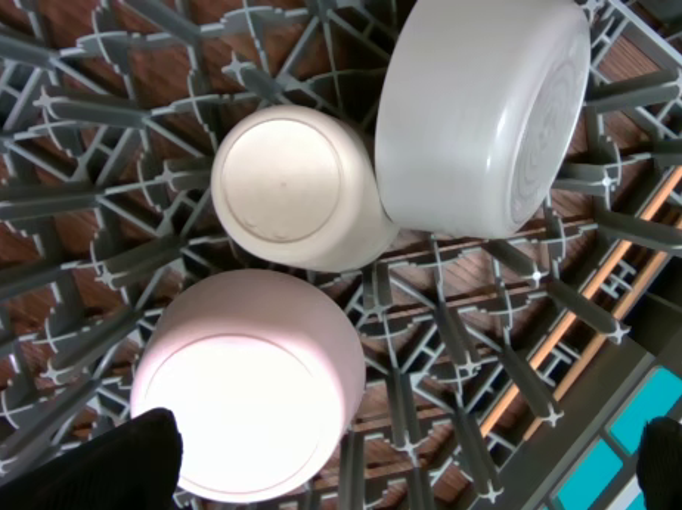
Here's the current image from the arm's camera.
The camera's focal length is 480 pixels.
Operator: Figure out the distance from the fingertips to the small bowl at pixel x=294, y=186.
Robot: 10.8 cm
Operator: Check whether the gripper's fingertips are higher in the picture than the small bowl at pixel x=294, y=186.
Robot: no
